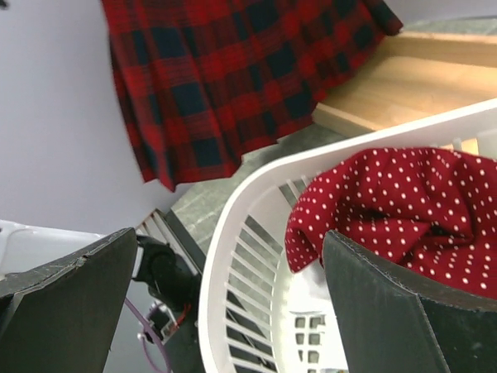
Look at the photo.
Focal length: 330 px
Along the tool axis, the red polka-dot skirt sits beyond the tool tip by 11 cm.
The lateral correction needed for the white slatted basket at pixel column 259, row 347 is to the right.
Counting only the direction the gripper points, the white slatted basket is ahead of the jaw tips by 4 cm.
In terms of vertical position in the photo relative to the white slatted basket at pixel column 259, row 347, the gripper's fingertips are further up.
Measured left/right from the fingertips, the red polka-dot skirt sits 17 cm right.
